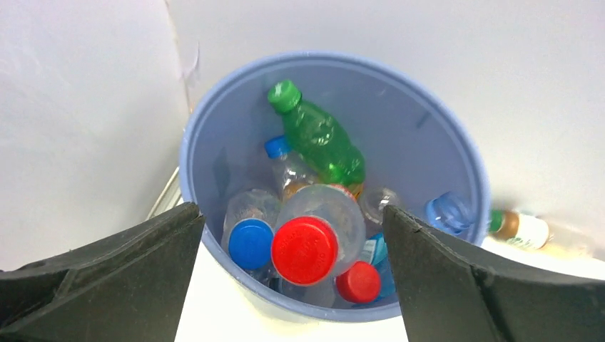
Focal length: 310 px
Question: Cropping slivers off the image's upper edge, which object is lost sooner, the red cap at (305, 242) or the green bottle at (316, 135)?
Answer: The green bottle.

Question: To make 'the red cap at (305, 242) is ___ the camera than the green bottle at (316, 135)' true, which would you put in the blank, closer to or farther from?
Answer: Closer to.

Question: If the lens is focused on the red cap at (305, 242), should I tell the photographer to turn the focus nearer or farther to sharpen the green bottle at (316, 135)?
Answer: Farther.

